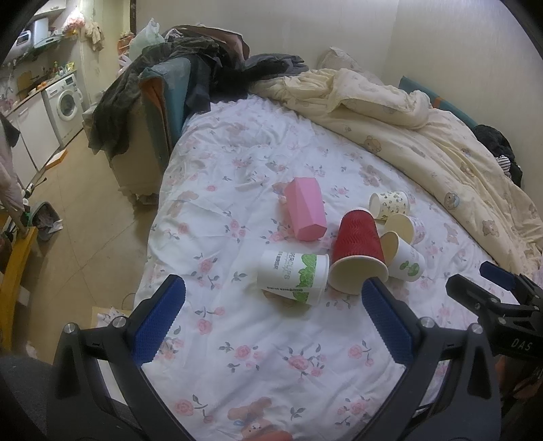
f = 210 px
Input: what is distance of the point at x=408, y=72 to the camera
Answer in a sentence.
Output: In this image, the depth of the point at x=408, y=72 is roughly 1101 millimetres.
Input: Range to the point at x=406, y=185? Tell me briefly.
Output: The scene depth at the point at x=406, y=185 is 471 millimetres.
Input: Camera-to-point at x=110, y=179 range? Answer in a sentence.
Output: The range from the camera to the point at x=110, y=179 is 1054 millimetres.
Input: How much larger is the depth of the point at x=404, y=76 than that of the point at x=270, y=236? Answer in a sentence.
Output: Behind the point at x=270, y=236, at a greater camera distance, sits the point at x=404, y=76, by 816 millimetres.
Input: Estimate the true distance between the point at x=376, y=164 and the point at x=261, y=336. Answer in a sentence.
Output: The actual distance between the point at x=376, y=164 and the point at x=261, y=336 is close to 509 millimetres.
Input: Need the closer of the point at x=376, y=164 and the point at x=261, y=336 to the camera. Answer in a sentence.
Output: Depth-wise, of the point at x=376, y=164 and the point at x=261, y=336, the nearer is the point at x=261, y=336.
